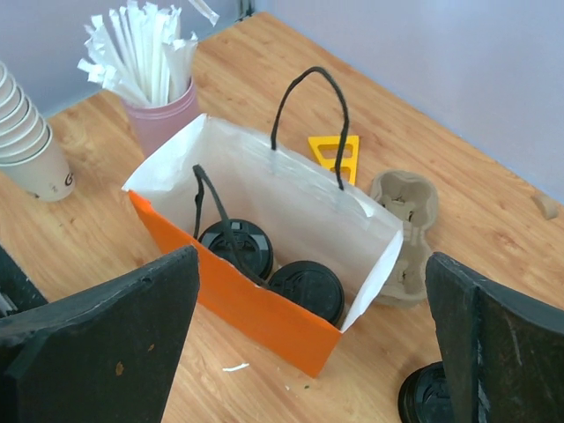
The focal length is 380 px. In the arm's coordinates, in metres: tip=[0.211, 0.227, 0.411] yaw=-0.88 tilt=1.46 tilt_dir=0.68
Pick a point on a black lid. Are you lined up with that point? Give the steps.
Black lid: at (306, 282)
Spot straight below the gripper: (285, 393)
Error right in the picture: about 0.015 m
Error up in the picture: about 0.098 m
Picture right, in the arm's axes = (cos(yaw), sin(yaw)) = (cos(-0.88), sin(-0.88)) = (0.637, -0.771)
Picture up, in the arm's axes = (-sin(yaw), cos(yaw)) = (0.771, 0.637)
Move = error right * picture right + error up * picture up = 0.015 * (0.637, -0.771) + 0.098 * (0.771, 0.637) = (0.085, 0.051) m
Target = tip + move = (0.211, 0.227) + (0.085, 0.051) = (0.296, 0.278) m
Distance to move = sqrt(0.085^2 + 0.051^2) = 0.099 m
Lined up (within 0.02 m)? 0.099 >= 0.02, so no
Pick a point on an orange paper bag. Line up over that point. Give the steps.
Orange paper bag: at (326, 225)
Spot straight below the gripper: (285, 393)
Error right in the picture: about 0.029 m
Error up in the picture: about 0.136 m
Picture right, in the arm's axes = (cos(yaw), sin(yaw)) = (cos(-0.88), sin(-0.88)) = (0.637, -0.771)
Picture up, in the arm's axes = (-sin(yaw), cos(yaw)) = (0.771, 0.637)
Move = error right * picture right + error up * picture up = 0.029 * (0.637, -0.771) + 0.136 * (0.771, 0.637) = (0.123, 0.064) m
Target = tip + move = (0.211, 0.227) + (0.123, 0.064) = (0.334, 0.291) m
Distance to move = sqrt(0.123^2 + 0.064^2) = 0.139 m
Lined up to begin with (within 0.02 m)? 0.139 >= 0.02, so no
